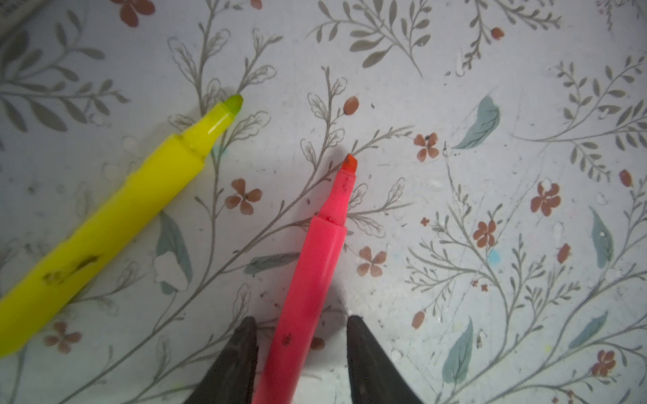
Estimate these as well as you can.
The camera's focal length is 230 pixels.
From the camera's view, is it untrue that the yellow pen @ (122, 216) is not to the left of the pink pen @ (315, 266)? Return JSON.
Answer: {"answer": "yes"}
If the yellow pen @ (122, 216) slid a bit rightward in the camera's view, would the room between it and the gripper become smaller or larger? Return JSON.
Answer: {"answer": "smaller"}
